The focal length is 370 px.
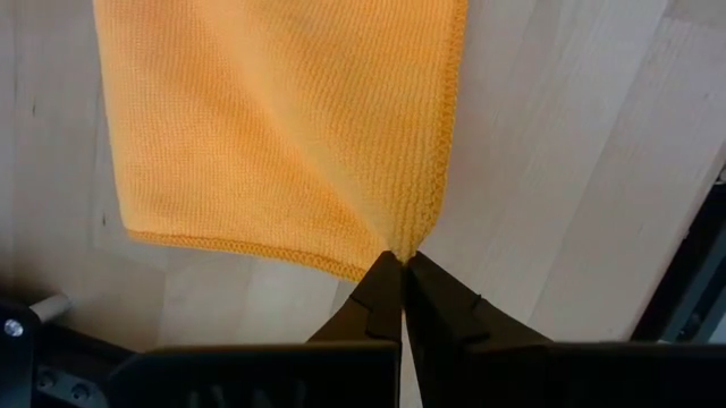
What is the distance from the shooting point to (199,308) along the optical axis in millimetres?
198

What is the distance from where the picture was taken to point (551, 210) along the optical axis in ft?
0.525

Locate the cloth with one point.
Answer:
(284, 125)

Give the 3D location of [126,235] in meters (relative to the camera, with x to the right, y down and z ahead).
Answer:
(-0.128, 0.014, 0.194)

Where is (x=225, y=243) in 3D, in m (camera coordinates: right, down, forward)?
(-0.065, 0.016, 0.168)

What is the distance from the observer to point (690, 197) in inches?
5.96

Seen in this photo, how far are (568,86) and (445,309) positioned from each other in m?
0.124

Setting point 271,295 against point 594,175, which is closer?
point 594,175

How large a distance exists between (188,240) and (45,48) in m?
0.119

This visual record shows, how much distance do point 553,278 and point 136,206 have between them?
7.63 inches

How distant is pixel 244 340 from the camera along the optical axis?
0.651 ft

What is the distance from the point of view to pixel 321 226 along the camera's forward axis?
0.509 feet

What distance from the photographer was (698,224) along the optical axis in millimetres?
153

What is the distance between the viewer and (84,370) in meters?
0.193

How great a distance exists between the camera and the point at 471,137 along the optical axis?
158mm

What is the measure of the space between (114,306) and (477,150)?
0.213m

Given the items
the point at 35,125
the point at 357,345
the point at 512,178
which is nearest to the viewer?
the point at 357,345

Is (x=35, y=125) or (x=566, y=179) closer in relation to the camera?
(x=566, y=179)
